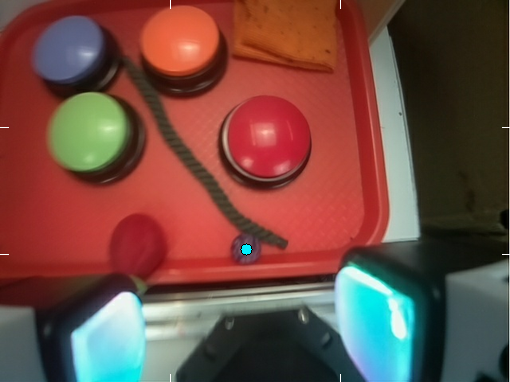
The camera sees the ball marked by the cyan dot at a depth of 22 cm.
